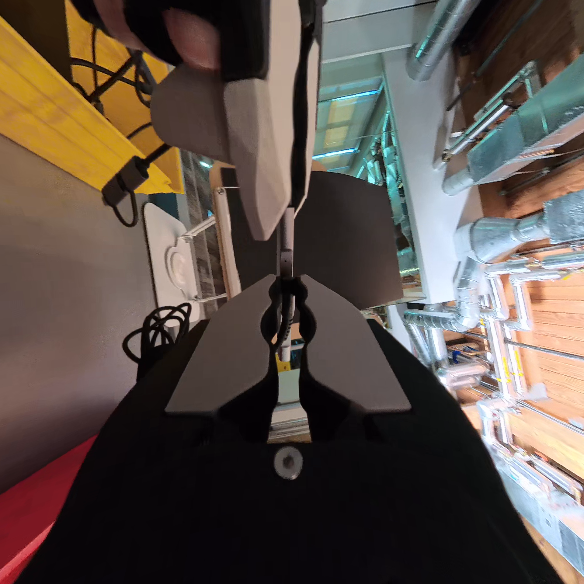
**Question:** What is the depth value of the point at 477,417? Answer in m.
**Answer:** The camera is 2.682m from the point at 477,417.

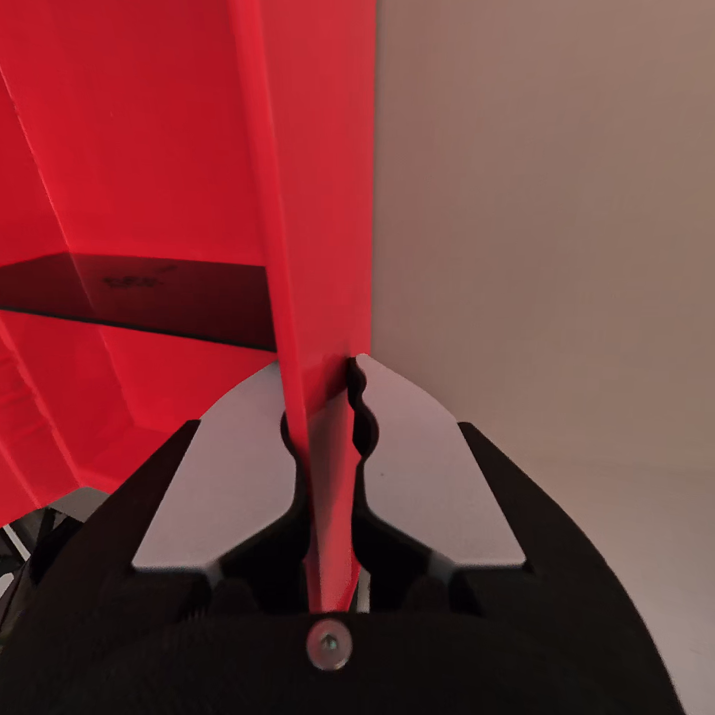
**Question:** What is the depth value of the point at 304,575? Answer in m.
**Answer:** The camera is 0.140m from the point at 304,575.

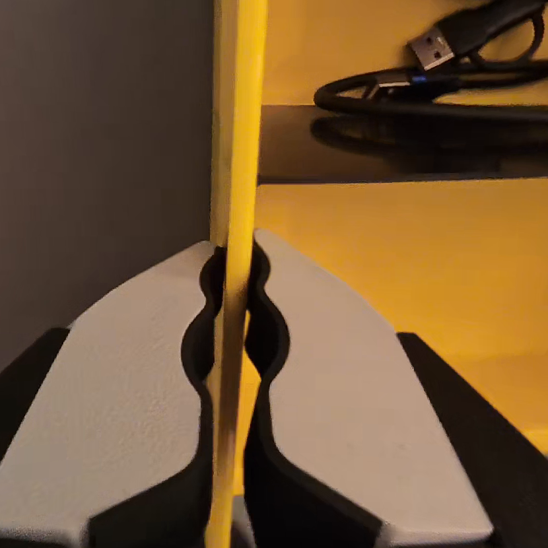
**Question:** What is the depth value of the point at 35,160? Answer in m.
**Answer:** The camera is 0.183m from the point at 35,160.

